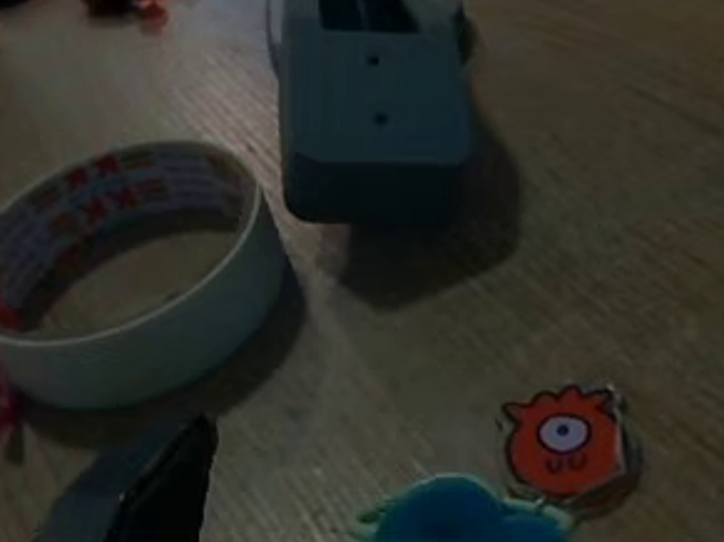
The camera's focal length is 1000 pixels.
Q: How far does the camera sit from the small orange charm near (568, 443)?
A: 20.9 cm
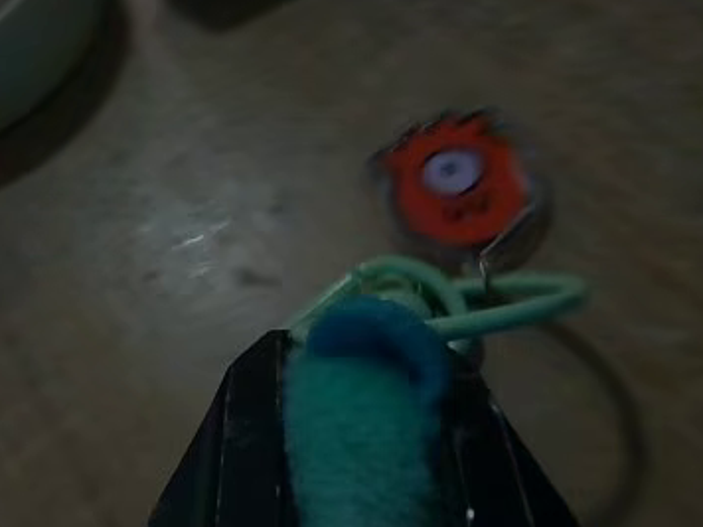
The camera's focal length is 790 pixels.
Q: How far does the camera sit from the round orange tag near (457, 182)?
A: 15.1 cm
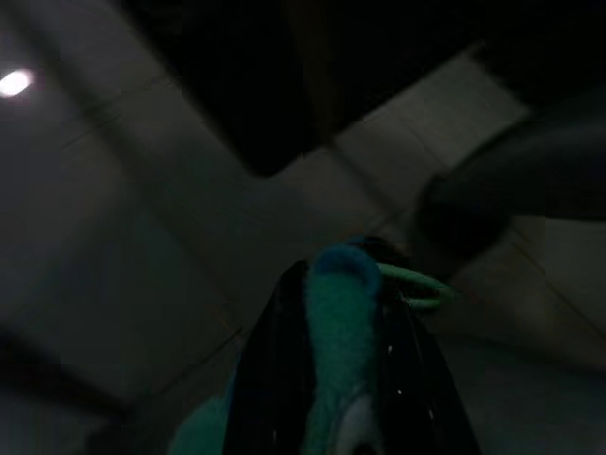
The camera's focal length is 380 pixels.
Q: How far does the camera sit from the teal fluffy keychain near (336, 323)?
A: 7.5 cm
